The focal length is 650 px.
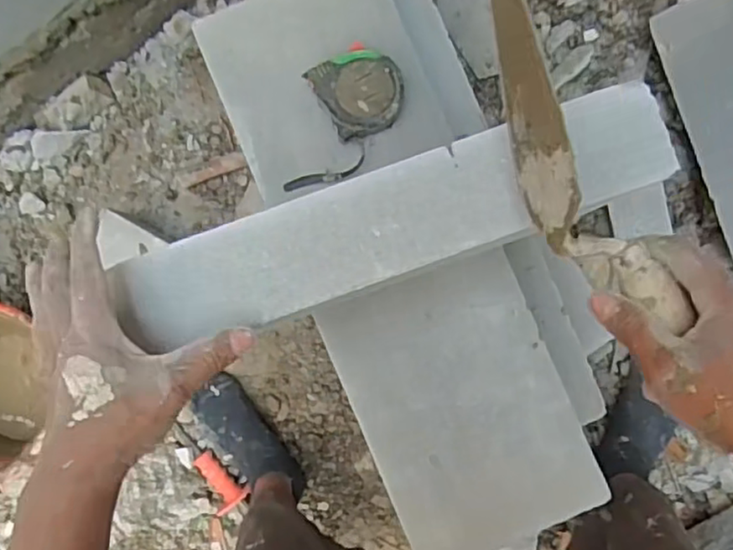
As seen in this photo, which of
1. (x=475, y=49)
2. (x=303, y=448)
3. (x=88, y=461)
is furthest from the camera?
(x=303, y=448)

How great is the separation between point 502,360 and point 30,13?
0.739 metres

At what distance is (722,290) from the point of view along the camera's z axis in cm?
33.9

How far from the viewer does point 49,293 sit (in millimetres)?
415

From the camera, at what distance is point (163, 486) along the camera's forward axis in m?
0.977

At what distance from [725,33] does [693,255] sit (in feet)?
1.645

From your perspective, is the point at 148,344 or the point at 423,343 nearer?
the point at 148,344

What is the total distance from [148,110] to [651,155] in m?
0.820

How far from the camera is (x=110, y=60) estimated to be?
40.43 inches

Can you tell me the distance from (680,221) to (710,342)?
0.645 meters

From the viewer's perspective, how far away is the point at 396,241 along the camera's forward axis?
44.1 centimetres

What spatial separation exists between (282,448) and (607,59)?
29.06 inches

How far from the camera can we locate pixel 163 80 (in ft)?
3.406

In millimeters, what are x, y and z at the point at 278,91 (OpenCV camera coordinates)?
(-87, -181, 642)

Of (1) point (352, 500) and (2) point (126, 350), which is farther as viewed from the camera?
(1) point (352, 500)

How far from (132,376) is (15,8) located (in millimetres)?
672

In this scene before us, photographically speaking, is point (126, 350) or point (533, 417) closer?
point (126, 350)

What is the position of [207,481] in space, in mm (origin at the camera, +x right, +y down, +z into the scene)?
(-249, 323, 1014)

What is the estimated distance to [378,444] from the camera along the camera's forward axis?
2.076 feet

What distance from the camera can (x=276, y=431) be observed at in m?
1.028

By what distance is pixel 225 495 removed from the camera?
1.021 m

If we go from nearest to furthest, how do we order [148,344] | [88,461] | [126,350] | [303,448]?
1. [88,461]
2. [126,350]
3. [148,344]
4. [303,448]

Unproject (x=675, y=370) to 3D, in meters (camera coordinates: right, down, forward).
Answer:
(0.158, 0.049, 0.331)
